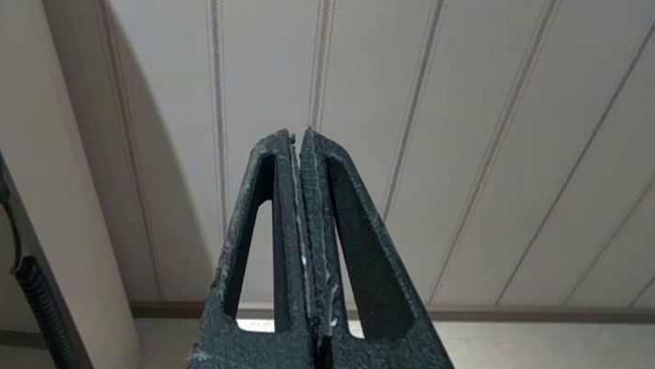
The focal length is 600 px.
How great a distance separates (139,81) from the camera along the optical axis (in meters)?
0.721

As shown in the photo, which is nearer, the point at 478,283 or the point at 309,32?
the point at 309,32

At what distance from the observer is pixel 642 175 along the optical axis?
0.813m

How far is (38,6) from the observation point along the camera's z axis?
560 mm

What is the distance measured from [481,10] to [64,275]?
1.744 feet

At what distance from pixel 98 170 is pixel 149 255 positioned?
0.228 metres

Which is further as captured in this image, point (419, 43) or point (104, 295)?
point (104, 295)

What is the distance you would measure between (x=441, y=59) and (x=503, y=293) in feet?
1.669

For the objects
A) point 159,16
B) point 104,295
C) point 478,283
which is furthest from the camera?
point 478,283

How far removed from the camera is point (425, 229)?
930 millimetres

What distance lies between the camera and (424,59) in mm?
690

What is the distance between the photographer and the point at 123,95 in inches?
29.13

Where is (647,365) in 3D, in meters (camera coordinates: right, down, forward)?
(0.550, 0.315, 1.140)

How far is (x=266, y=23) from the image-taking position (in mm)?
661

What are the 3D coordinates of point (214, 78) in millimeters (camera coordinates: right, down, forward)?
(-140, -130, 724)

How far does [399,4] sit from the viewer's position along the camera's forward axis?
63.8 centimetres

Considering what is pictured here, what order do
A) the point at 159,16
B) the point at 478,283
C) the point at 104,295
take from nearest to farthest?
the point at 159,16 → the point at 104,295 → the point at 478,283

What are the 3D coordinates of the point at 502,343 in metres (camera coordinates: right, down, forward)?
(0.309, 0.286, 1.149)

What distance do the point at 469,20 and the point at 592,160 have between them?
27.1 centimetres

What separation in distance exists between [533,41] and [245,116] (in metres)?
0.344

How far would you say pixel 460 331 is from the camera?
3.794 ft

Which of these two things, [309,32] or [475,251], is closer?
[309,32]

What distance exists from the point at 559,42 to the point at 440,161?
0.700 ft
